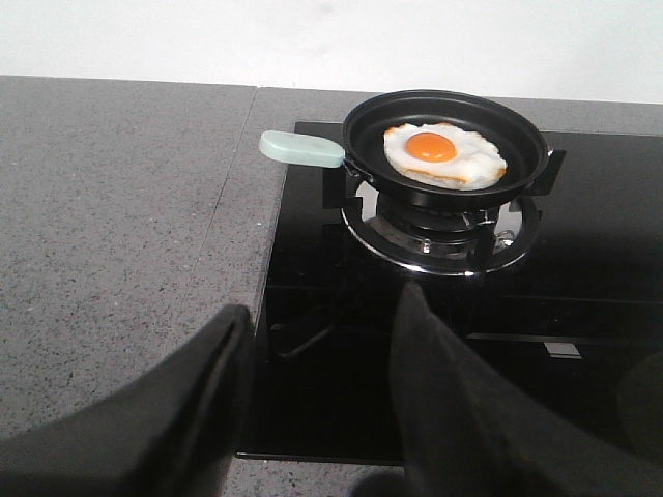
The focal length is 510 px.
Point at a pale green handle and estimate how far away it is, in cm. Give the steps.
Position in the image: (284, 147)
Endpoints: (259, 144), (344, 154)
Size in the image = sqrt((344 - 259)**2 + (154 - 144)**2) = 86 px
Actual size ~ 6.0 cm
Depth = focal length * actual size / size in the image = 510 * 6.0 / 86 = 35.6 cm
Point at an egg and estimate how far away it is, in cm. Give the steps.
Position in the image: (445, 155)
Endpoints: (385, 143), (506, 167)
Size in the image = sqrt((506 - 385)**2 + (167 - 143)**2) = 123 px
Actual size ~ 10.0 cm
Depth = focal length * actual size / size in the image = 510 * 10.0 / 123 = 41.5 cm
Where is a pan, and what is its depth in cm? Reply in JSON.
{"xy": [521, 145], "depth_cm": 42.5}
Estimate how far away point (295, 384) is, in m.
0.331
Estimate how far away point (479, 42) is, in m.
0.651
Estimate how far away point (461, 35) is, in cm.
64.6
